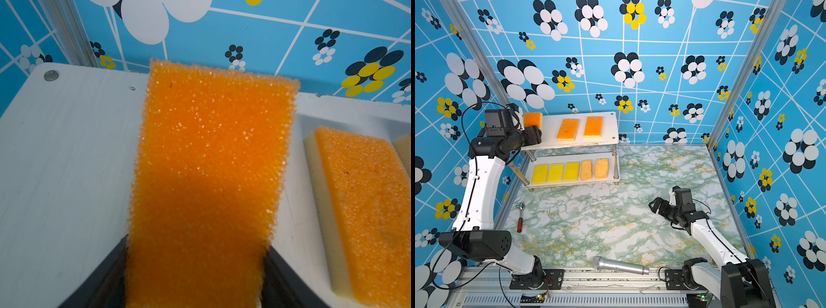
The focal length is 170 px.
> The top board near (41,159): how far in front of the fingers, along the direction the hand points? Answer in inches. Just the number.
2.0
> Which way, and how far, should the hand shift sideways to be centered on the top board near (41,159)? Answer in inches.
left by 4.4
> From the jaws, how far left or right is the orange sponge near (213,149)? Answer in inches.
right by 0.4
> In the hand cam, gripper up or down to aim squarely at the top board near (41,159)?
up
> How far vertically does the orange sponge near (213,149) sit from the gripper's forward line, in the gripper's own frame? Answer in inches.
up by 2.1
